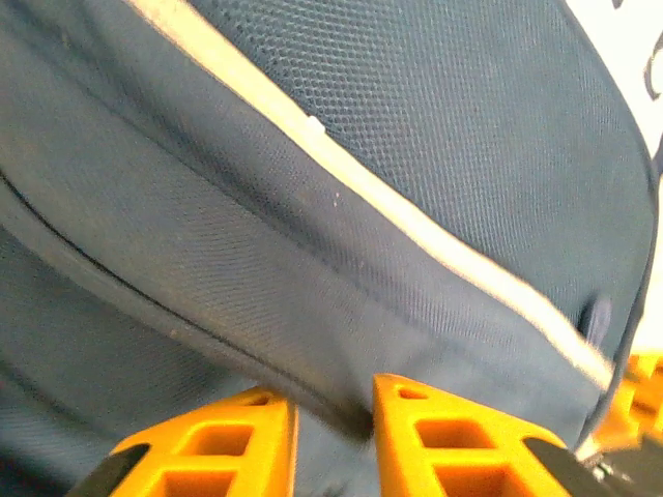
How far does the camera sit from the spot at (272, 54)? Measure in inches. The depth is 3.6 in.
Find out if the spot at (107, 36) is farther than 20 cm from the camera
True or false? false
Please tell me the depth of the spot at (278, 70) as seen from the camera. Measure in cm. I'd say 9.3 cm.
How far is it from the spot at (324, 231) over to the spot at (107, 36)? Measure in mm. Roughly 59 mm in a straight line.
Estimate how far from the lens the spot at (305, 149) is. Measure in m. That's 0.096 m.
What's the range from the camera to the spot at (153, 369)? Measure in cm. 10.9 cm, roughly.
